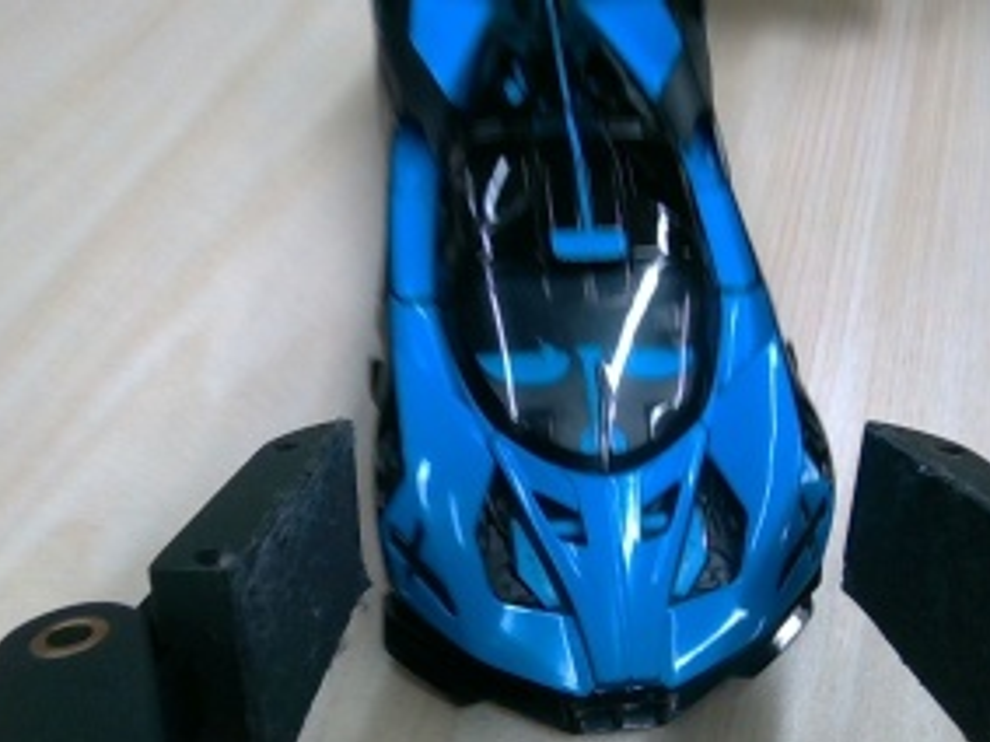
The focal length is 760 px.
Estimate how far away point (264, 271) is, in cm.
15.1
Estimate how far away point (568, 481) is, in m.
0.108
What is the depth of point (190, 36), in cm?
18.3
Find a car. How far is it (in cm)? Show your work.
Location: (603, 460)
Endpoints: (379, 365), (795, 365)
Apparent span = 795 − 379 = 416 px
True span ≈ 6.4 cm
Depth = focal length × true span ÷ apparent span = 760 × 6.4 ÷ 416 = 11.7 cm
